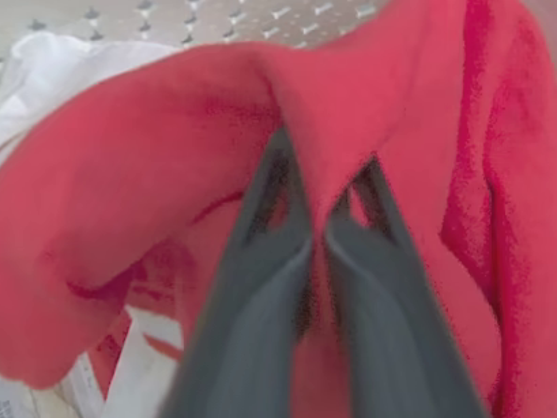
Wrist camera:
How far from the spot at <433, 403> is the spot at <497, 277>? Report lengths in inches. Digits only.
3.2
Range to the spot at <497, 277>? Report lengths in inches. Digits only.
5.5
distance the spot at <458, 31> and the spot at <549, 233>
Report lengths in inches. Digits only.
1.8
At what distance from the camera does the spot at <263, 29> appear? Report lengths in inches. Digits only.
7.2
